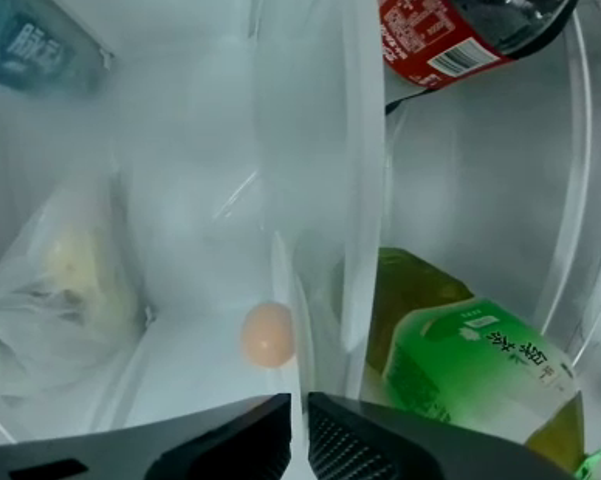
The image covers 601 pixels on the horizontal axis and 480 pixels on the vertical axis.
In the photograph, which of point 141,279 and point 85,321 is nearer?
point 85,321

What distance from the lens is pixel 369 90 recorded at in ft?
0.20

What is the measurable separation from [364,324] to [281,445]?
6.8cm

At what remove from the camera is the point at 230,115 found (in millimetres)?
300

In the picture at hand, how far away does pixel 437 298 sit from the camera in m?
0.16

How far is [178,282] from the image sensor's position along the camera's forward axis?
32.9cm

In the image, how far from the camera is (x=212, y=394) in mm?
192

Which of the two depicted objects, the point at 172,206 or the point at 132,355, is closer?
the point at 132,355

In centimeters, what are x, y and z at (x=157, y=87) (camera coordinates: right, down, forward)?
(-18.6, -21.2, 26.8)

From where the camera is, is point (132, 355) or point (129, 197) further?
point (129, 197)

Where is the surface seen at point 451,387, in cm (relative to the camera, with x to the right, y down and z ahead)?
(8.5, 7.8, 10.0)

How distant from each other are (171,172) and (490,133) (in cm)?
46.4

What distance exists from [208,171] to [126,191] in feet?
0.39

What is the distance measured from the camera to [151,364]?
0.736ft

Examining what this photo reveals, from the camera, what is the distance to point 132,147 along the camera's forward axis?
0.28 meters

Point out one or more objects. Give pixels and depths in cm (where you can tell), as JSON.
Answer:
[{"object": "egg", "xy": [265, 335]}, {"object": "green bottle", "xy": [484, 360], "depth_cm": 10.1}]

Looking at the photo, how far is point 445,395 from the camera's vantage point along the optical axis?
99 mm

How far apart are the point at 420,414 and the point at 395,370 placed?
0.04 metres
